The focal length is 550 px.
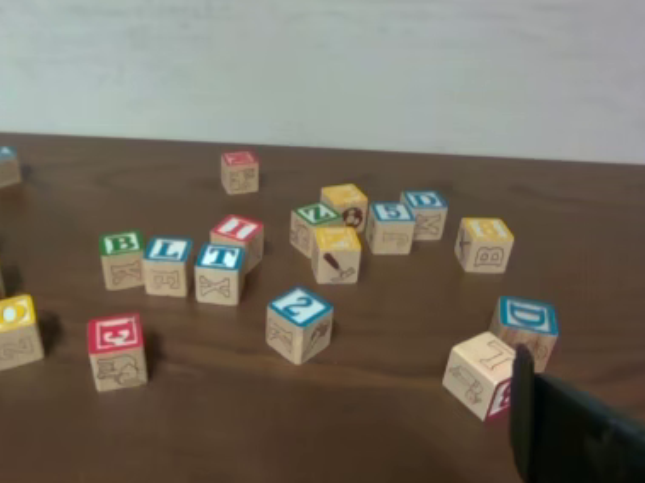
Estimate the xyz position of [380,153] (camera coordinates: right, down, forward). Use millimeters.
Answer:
(60, -95, 615)

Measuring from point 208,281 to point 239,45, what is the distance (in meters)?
0.304

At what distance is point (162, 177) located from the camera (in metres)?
0.534

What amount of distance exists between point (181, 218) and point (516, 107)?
0.365 m

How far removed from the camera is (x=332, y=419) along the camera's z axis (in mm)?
306

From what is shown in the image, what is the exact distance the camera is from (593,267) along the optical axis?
0.459 m

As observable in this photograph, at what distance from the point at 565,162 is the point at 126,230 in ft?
1.507

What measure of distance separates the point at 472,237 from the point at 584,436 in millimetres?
354

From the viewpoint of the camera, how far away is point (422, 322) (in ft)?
1.257

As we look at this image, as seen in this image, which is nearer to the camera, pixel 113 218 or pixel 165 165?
pixel 113 218

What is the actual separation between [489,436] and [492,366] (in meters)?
0.037

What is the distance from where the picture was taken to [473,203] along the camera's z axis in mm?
534

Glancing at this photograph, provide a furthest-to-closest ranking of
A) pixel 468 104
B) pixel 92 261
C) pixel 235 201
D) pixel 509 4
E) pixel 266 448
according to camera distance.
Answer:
pixel 468 104
pixel 509 4
pixel 235 201
pixel 92 261
pixel 266 448

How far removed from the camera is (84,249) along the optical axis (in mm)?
419

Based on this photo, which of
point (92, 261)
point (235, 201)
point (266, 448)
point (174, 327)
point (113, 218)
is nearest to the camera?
point (266, 448)

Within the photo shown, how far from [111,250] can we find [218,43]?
0.957 feet

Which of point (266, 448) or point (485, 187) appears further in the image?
point (485, 187)

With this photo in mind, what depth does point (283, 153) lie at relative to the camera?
1.968ft

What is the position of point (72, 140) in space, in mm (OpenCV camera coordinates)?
(-288, -117, 598)

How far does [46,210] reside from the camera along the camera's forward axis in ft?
1.529

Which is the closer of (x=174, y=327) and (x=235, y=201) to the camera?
(x=174, y=327)

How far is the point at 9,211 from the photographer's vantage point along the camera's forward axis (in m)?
0.458

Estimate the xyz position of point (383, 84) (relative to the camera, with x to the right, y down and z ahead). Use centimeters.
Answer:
(6.1, -16.3, 58.8)
